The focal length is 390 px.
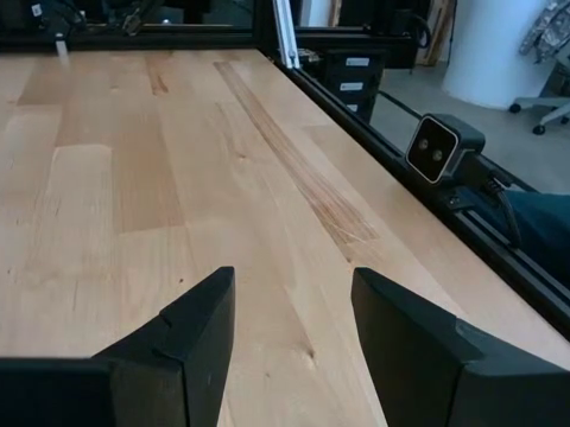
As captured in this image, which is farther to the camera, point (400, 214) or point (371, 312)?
point (400, 214)

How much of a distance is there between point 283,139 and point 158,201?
18.1 cm

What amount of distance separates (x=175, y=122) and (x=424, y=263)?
0.34m

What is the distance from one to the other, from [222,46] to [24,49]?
13.36 inches

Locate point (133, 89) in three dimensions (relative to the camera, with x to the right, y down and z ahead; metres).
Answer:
(-0.221, -0.181, 0.545)

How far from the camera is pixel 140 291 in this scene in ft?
0.80

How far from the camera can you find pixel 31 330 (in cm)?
20.3

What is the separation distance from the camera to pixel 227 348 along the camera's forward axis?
9.0 cm

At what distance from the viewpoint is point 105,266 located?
0.832 feet

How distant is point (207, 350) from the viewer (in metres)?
0.07

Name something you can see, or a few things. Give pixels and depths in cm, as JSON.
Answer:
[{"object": "bare wooden table", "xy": [109, 178], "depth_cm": 34.4}]

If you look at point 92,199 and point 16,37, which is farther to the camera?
point 16,37

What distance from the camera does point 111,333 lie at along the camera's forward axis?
0.697ft

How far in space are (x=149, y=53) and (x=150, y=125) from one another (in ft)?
1.01

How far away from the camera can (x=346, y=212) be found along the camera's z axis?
0.34 metres

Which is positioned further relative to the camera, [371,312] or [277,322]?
[277,322]

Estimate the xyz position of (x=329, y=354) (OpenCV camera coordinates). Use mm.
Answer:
(26, 85, 234)

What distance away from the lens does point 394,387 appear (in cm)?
8.2
